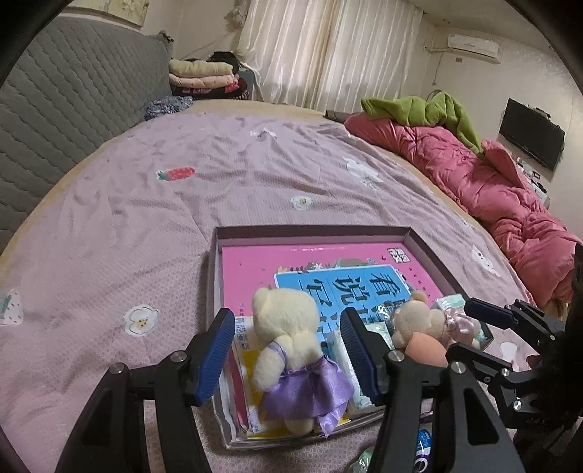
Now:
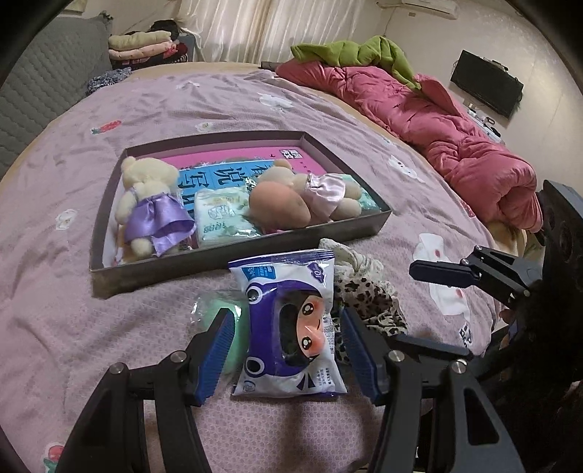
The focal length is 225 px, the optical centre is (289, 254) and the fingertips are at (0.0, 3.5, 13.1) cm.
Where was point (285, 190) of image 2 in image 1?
[436, 344]
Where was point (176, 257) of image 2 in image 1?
[340, 432]
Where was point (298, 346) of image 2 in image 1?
out of view
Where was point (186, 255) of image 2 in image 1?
[349, 428]
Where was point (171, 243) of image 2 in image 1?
[337, 419]
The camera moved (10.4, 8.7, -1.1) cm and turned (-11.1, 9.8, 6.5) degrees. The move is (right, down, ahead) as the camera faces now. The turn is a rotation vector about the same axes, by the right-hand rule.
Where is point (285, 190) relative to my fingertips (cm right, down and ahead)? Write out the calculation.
Same point in image 1: (436, 344)
Lens distortion: too large to triangulate
Estimated depth: about 17.9 cm
Right of the camera: about -0.3 cm
Down from the camera: about -5.3 cm
Offset = (right, down, depth) - fingertips = (-0.3, -5.3, 17.9) - (0.0, 3.5, 13.1) = (-0.3, -8.8, 4.8) cm
Between the fingers? no
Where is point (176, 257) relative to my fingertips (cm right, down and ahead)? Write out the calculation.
Same point in image 1: (340, 432)
Lens distortion: too large to triangulate
Estimated depth: about 14.6 cm
Right of the camera: about -8.1 cm
Down from the camera: about 0.2 cm
Offset = (right, down, depth) - fingertips = (-8.1, 0.2, 14.6) - (0.0, 3.5, 13.1) = (-8.1, -3.3, 1.5) cm
Between the fingers? no
